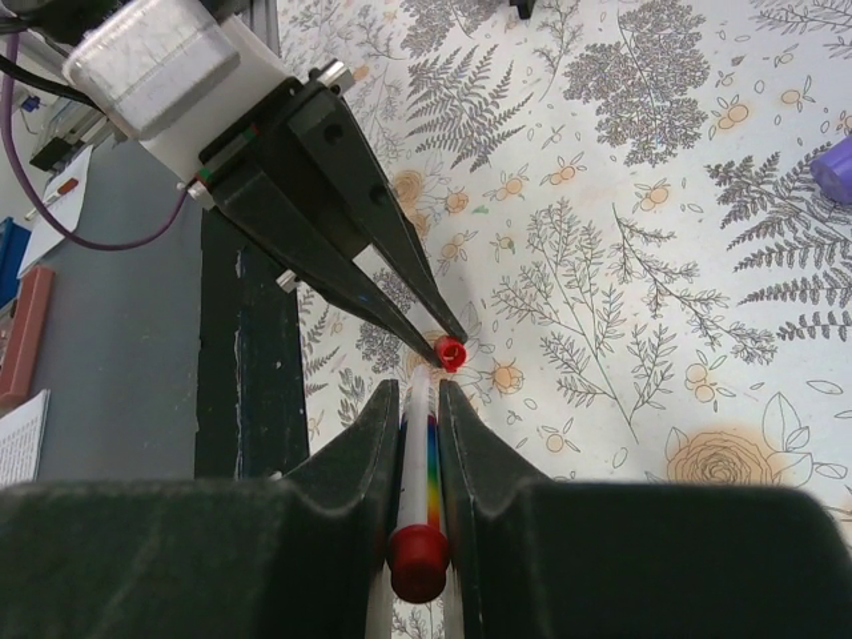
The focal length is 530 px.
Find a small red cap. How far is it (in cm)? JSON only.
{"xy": [418, 553], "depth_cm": 8.1}
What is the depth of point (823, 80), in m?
0.265
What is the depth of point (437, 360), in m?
0.248
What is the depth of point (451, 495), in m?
0.084
